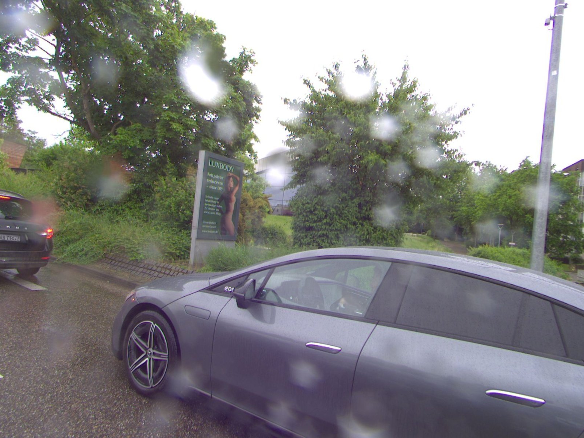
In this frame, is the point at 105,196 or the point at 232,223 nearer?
the point at 232,223

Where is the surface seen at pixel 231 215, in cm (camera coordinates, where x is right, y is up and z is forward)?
(-153, 8, 906)

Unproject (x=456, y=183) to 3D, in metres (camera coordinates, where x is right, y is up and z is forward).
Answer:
(3.58, 0.75, 7.85)

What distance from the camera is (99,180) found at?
11.6 m

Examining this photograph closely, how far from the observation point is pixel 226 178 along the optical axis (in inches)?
348

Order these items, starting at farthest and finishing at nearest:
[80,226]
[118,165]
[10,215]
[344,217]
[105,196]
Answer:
[118,165], [105,196], [80,226], [344,217], [10,215]

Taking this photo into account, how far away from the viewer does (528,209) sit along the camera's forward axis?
3602 centimetres

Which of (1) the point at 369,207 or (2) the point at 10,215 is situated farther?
(1) the point at 369,207

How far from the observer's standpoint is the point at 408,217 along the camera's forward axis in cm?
800

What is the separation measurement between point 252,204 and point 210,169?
88.6 inches

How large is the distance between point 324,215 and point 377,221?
1144 millimetres

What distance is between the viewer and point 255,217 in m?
10.4

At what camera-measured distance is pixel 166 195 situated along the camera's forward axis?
32.6 ft

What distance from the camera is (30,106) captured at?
46.6ft

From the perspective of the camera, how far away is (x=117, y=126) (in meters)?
12.2

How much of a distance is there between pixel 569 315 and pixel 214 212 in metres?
7.51

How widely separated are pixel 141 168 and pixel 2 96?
746cm

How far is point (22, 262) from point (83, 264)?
2.73 meters

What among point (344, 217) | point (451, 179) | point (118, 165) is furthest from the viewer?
point (118, 165)

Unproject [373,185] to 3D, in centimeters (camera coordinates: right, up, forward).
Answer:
(165, 66, 731)

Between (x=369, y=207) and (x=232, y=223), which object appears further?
(x=232, y=223)

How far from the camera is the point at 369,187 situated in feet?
27.9

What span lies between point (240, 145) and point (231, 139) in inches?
38.3
